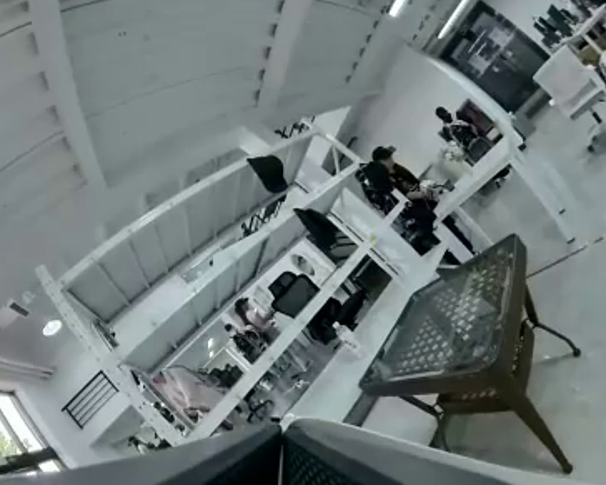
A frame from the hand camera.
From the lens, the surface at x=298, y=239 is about 193 centimeters away.
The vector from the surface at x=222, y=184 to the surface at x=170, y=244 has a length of 44 centimeters.
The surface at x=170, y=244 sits 132 centimeters from the camera.
